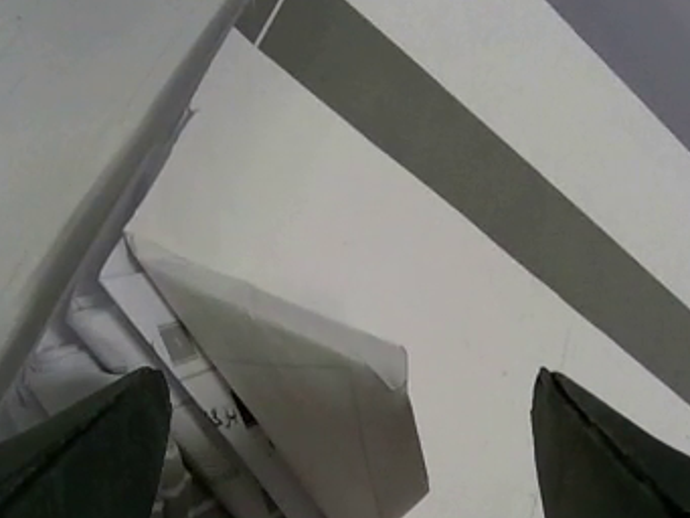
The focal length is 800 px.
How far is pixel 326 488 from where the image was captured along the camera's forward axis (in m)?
0.167

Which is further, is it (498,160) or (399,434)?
(498,160)

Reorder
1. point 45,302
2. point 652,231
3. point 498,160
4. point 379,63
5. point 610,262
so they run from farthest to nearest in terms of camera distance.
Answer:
point 652,231 → point 610,262 → point 498,160 → point 379,63 → point 45,302

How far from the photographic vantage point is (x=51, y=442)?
4.11 inches

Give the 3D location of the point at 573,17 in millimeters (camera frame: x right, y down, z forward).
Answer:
(110, -116, 382)

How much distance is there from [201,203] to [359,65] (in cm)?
8.2

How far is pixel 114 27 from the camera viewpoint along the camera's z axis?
0.209m

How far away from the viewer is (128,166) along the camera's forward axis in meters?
0.200

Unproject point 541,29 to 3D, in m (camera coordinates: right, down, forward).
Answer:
(0.079, -0.092, 0.320)

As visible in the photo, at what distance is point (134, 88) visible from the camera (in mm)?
207

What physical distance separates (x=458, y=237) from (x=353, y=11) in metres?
0.079

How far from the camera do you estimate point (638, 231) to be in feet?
1.054

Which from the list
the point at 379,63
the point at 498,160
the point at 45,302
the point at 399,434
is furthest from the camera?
the point at 498,160

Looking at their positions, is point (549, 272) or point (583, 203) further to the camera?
point (583, 203)

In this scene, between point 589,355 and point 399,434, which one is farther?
point 589,355

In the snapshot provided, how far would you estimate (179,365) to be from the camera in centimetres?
16.4

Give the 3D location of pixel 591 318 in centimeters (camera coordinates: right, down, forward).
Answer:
(8.9, 2.2, 28.1)

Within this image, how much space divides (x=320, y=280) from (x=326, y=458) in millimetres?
60

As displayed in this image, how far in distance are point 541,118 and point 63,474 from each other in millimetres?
245

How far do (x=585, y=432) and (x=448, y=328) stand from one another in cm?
12.4

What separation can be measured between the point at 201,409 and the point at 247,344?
0.058 ft

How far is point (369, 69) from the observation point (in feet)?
0.823

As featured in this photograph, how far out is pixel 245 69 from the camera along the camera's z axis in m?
0.217
